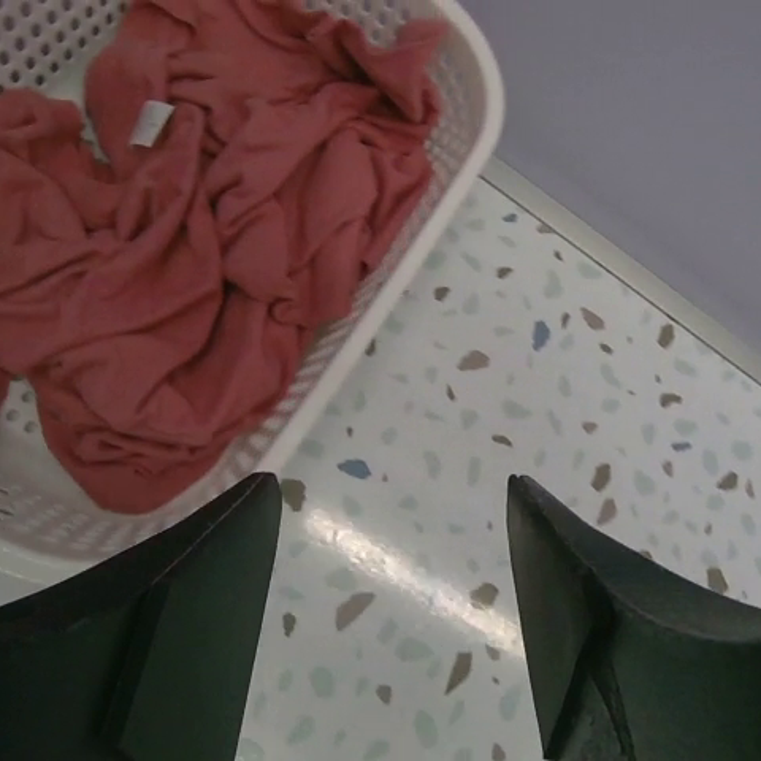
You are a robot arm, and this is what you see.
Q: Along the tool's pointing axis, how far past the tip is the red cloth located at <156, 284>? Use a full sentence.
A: The gripper's remaining advance to be level with the red cloth located at <156, 284> is 16.9 cm.
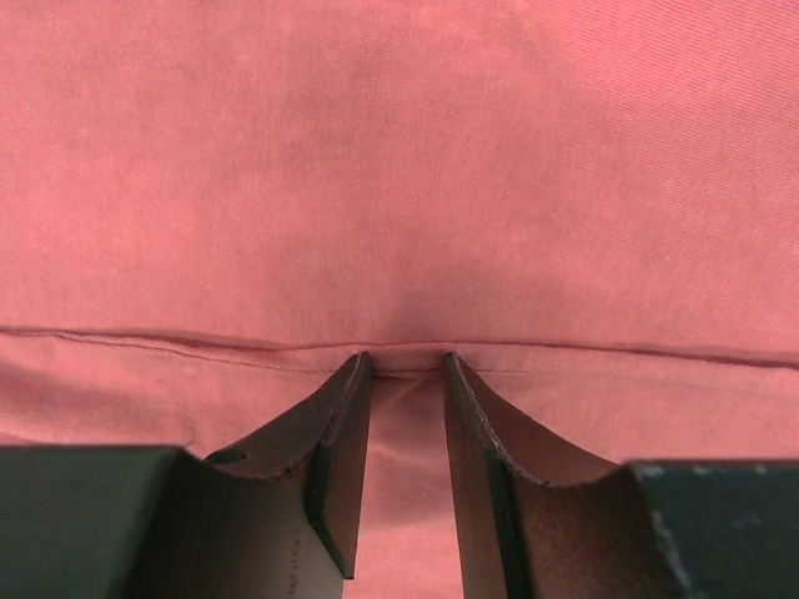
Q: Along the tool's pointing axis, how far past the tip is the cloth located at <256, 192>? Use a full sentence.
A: The gripper's remaining advance to be level with the cloth located at <256, 192> is 2.8 cm.
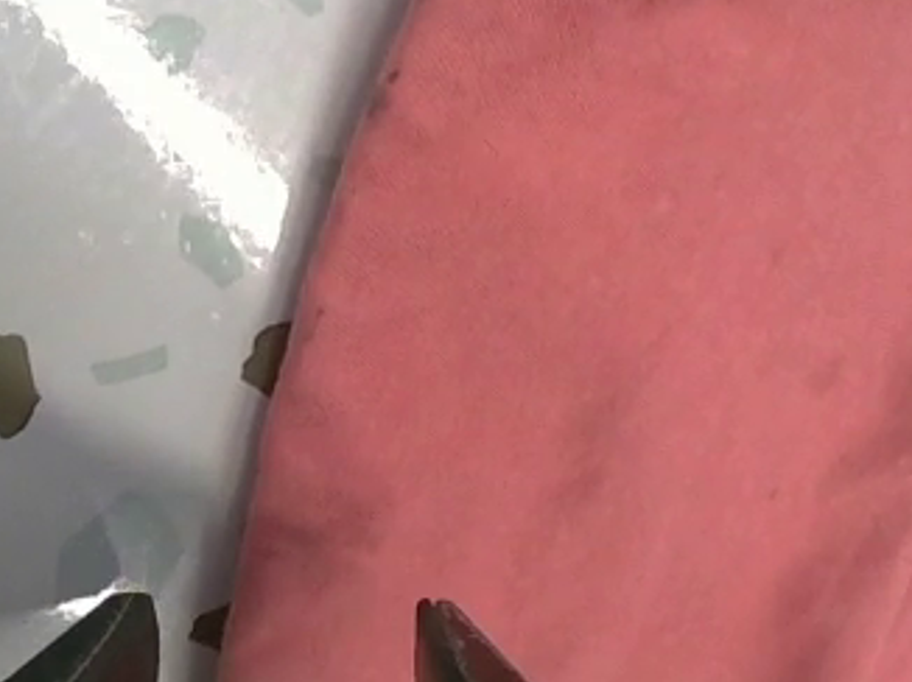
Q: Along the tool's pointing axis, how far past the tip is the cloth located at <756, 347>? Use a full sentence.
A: The gripper's remaining advance to be level with the cloth located at <756, 347> is 6.5 cm.
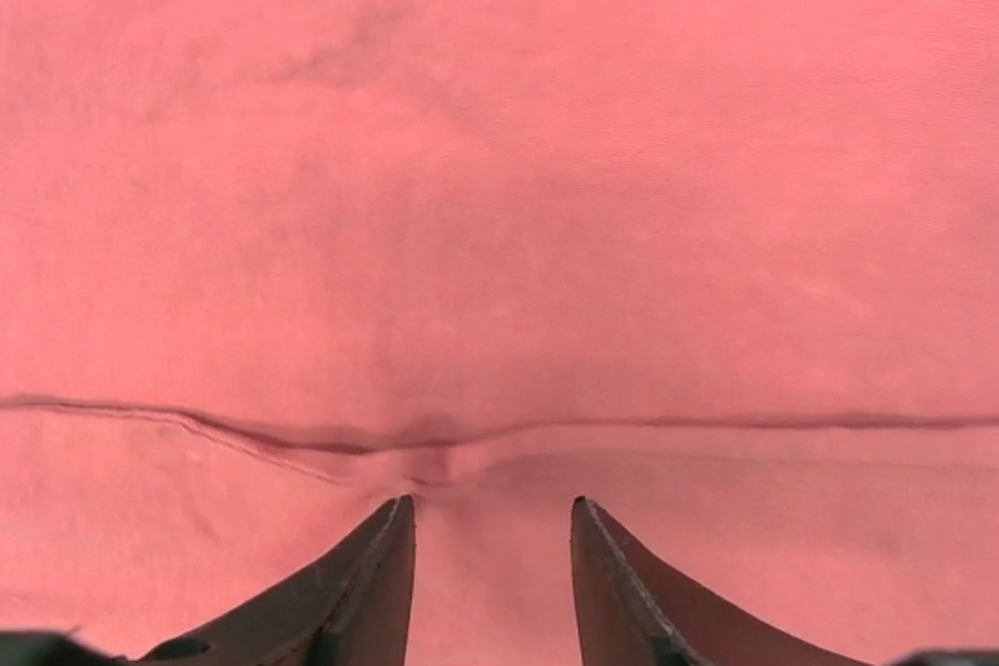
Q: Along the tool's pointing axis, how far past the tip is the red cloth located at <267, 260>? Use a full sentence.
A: The gripper's remaining advance to be level with the red cloth located at <267, 260> is 6.8 cm.
